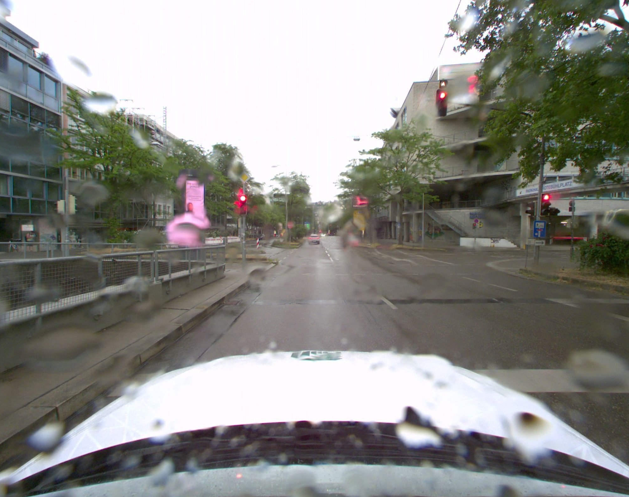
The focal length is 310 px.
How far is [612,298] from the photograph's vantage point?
7.47 metres

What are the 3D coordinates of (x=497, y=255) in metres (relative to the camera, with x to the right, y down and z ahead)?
(14.18, 0.51, 23.83)

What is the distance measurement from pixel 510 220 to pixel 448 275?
3105cm

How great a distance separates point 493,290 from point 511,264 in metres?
8.82

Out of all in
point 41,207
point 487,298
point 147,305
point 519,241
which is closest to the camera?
point 147,305

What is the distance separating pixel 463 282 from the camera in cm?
1008

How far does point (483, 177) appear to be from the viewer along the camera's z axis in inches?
1528

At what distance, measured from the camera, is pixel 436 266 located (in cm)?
1542

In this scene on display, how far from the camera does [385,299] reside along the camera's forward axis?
7.49 metres

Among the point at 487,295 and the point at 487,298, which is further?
the point at 487,295

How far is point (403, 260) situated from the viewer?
63.4 feet

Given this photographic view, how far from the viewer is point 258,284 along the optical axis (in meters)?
9.83

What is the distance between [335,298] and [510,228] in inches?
1419

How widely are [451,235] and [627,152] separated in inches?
1140

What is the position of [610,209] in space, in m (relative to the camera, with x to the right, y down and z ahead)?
(31.83, -4.22, 32.97)

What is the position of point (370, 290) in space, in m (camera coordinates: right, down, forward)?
(1.61, 1.17, 8.77)

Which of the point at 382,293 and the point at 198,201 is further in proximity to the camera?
the point at 198,201

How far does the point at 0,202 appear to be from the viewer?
22516 millimetres

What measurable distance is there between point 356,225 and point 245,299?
35.3 m

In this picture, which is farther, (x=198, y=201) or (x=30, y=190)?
(x=30, y=190)

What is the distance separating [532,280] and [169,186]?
34.0 m

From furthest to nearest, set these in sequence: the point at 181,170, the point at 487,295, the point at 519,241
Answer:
1. the point at 519,241
2. the point at 181,170
3. the point at 487,295

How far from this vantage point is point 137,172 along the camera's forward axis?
2596 cm
